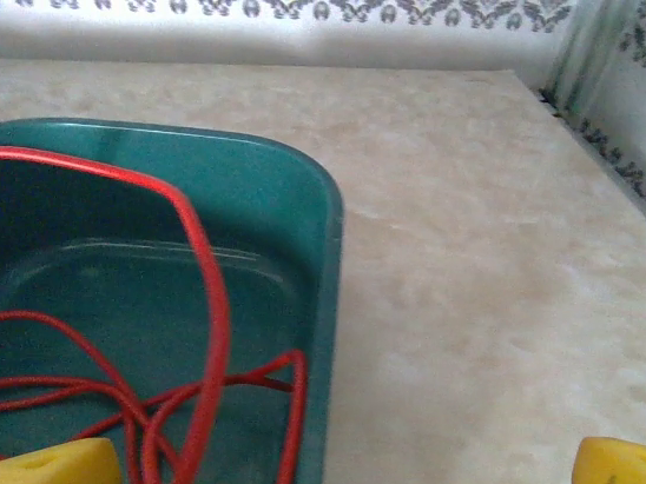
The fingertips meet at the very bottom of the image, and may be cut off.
which way to nudge the arm for the teal tray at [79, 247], left or right
left
Question for the scene: gripper goes 0.06 metres ahead in its facing direction — is the teal tray still beyond it? Yes or no?
yes
